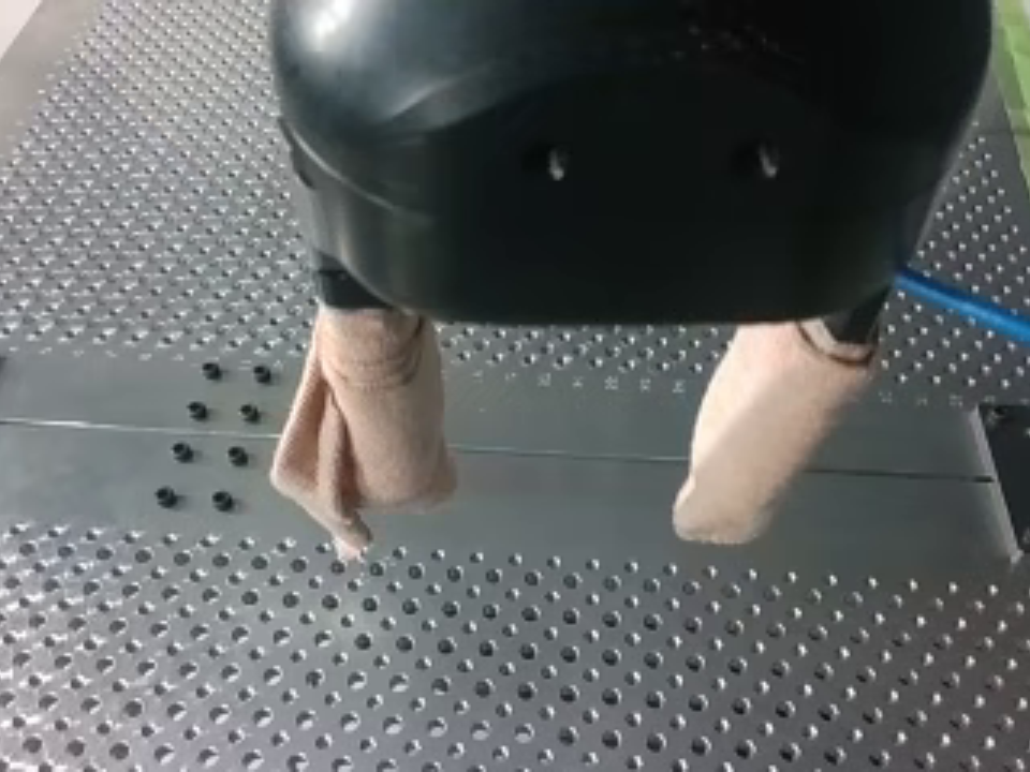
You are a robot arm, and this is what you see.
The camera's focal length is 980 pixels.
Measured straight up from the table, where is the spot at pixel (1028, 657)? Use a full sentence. Relative to the table, the height of the spot at pixel (1028, 657) is 0 millimeters.
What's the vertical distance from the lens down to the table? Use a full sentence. The lens's height over the table is 439 millimeters.
